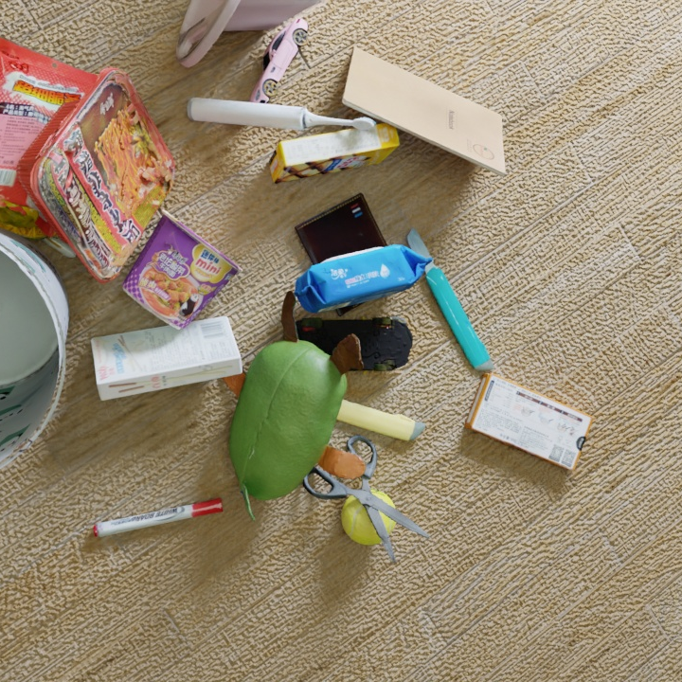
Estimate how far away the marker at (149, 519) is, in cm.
99.4
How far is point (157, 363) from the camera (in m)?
0.957
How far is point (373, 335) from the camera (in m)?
1.018
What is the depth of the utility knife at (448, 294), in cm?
108.6
